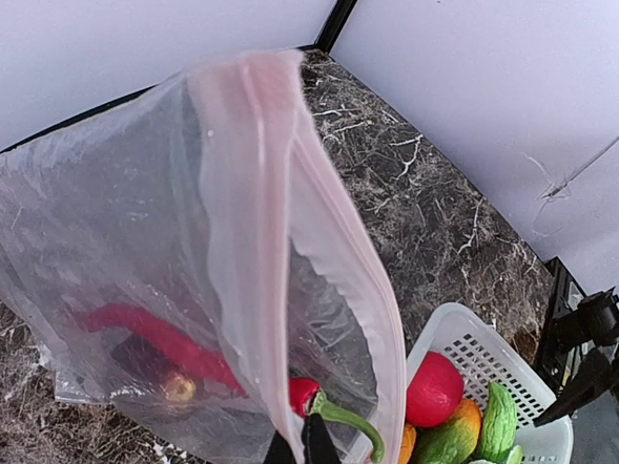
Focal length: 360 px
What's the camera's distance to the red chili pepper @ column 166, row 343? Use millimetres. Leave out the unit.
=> 187
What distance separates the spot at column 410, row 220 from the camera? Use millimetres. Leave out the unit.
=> 527
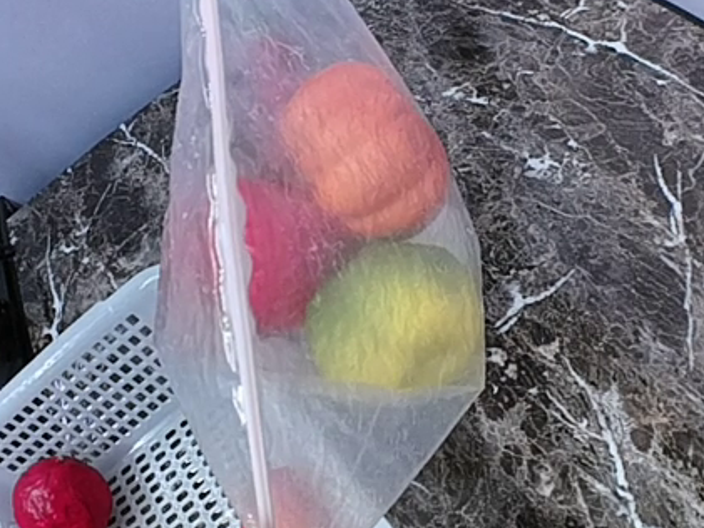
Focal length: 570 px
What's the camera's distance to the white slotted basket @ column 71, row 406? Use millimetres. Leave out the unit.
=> 361
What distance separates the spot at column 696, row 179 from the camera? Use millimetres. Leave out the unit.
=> 387
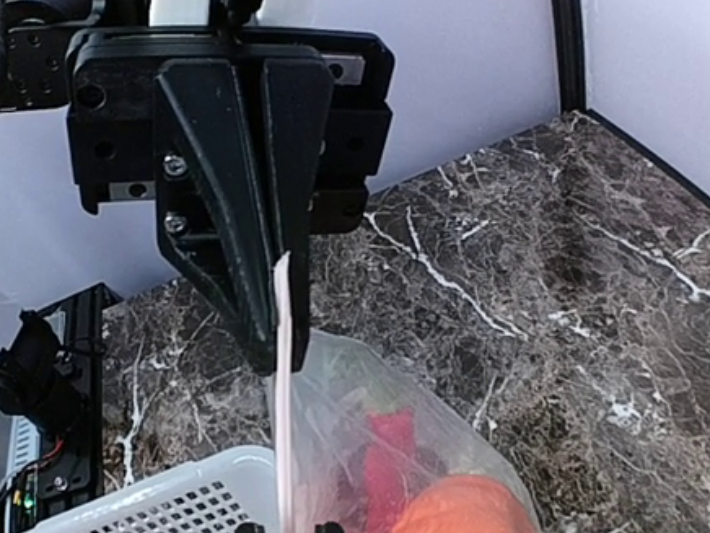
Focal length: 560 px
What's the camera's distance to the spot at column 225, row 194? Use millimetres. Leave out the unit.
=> 121
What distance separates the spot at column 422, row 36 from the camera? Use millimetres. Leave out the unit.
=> 643
